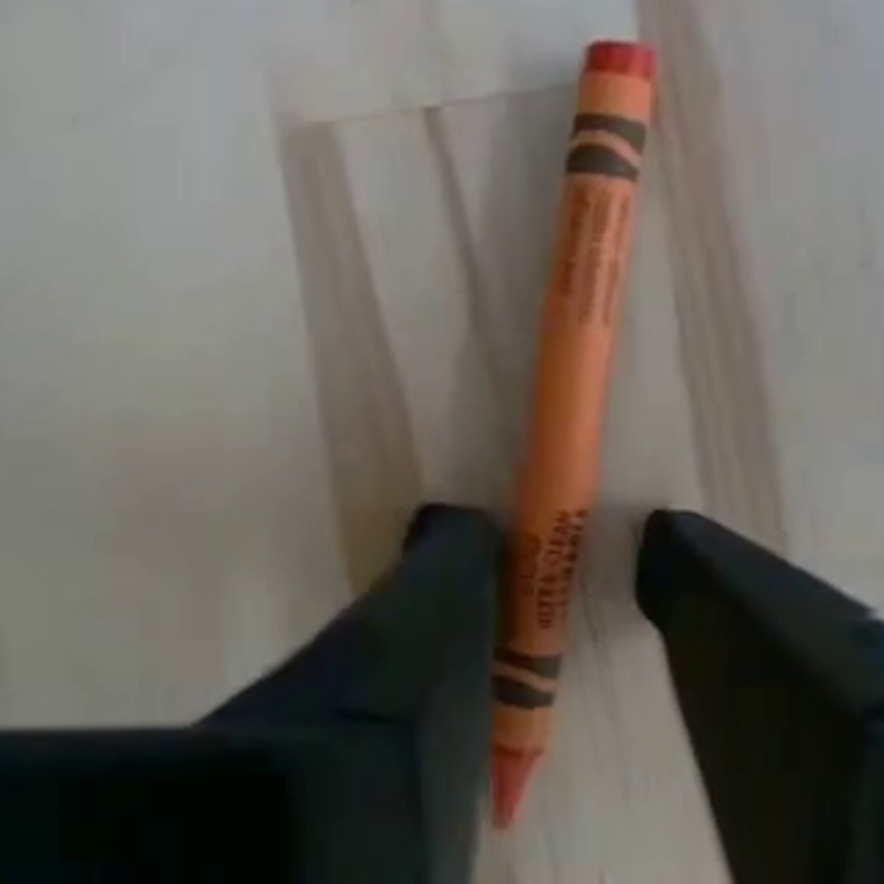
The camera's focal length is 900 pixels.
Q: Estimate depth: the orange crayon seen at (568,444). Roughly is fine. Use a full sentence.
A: The range from the camera to the orange crayon seen at (568,444) is 8 cm.
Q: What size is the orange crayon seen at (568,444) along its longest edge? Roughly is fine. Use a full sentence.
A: Judging from the image, the orange crayon seen at (568,444) is about 7 cm long.
